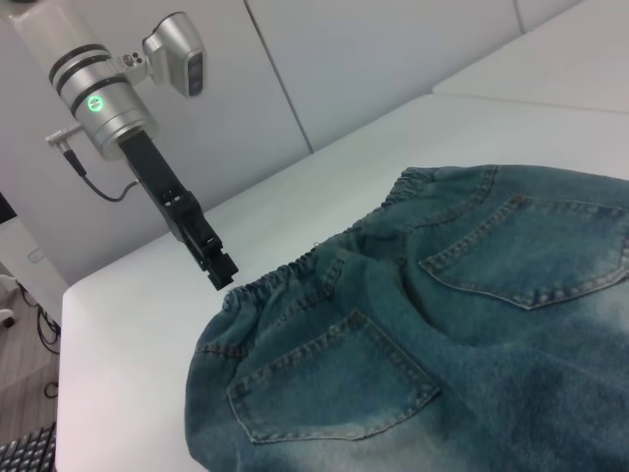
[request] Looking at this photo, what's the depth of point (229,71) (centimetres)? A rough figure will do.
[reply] 80 cm
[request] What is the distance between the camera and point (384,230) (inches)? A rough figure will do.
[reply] 21 in
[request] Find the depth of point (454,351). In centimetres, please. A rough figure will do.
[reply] 34 cm
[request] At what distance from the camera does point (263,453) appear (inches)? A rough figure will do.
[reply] 13 in
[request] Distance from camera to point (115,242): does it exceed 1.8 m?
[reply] no
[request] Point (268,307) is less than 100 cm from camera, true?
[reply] yes
